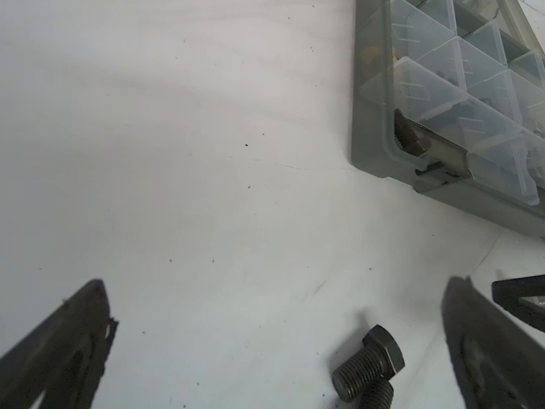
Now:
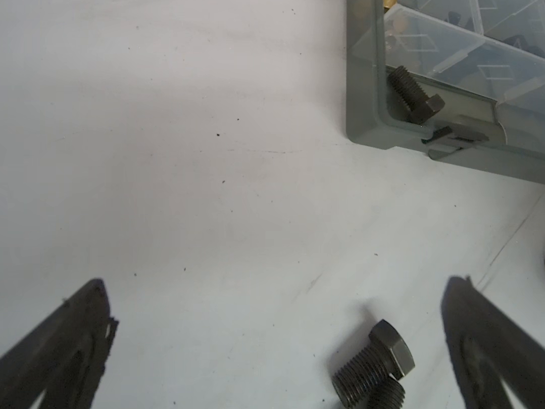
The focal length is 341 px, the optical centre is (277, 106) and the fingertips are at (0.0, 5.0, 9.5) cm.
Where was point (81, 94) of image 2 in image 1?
[132, 91]
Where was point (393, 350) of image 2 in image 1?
[388, 350]
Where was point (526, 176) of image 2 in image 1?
[490, 216]
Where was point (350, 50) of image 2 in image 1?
[357, 89]
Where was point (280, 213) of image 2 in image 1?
[294, 222]
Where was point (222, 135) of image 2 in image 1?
[249, 146]
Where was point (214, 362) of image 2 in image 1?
[233, 349]
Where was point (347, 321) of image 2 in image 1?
[346, 325]
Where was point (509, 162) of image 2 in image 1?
[480, 201]
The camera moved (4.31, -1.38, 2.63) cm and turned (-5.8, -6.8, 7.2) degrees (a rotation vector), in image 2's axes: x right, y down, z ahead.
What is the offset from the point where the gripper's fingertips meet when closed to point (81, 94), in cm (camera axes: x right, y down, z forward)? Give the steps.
In image 1: (132, 91)
Lens distortion: small
Without the rotation = (132, 91) rotated by (5.8, 6.8, -7.2) degrees = (174, 73)
Disparity in x = 174 - 81 = 93 px
Pixels from centre = 174 - 277 = -103 px
Depth = (focal length * move right - pixels from centre * move ahead) / disparity = (341 * 4.31 - (-103) * 2.63) / 93 = (1469.71 - (-270.89)) / 93 = 1740.6 / 93 = 18.7 cm
Right of the camera = (x - centre x) * depth / focal length = (81 - 277) * 18.7 / 341 = -10.7 cm
Down from the camera = (y - centre y) * depth / focal length = (94 - 106) * 18.7 / 341 = -0.7 cm
Offset = (right, down, depth) - fingertips = (-10.7, -0.7, 18.7) - (0.0, 5.0, 9.5) = (-10.7, -5.7, 9.2) cm
Between the fingers? no
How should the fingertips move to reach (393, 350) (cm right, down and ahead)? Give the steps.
In image 1: (388, 350)
Lens distortion: small
Without the rotation = (388, 350) rotated by (5.8, 6.8, -7.2) degrees = (454, 294)
Disparity in x = 454 - 393 = 61 px
Pixels from centre = 454 - 277 = 177 px
Depth = (focal length * move right - pixels from centre * move ahead) / disparity = (341 * 4.31 - 177 * 2.63) / 61 = (1469.71 - 465.51) / 61 = 1004.2 / 61 = 16.5 cm
Right of the camera ~ 5.6 cm
Down from the camera ~ 11.1 cm
Offset = (right, down, depth) - fingertips = (5.6, 11.1, 16.5) - (0.0, 5.0, 9.5) = (5.6, 6.1, 7.0) cm
Between the fingers? no
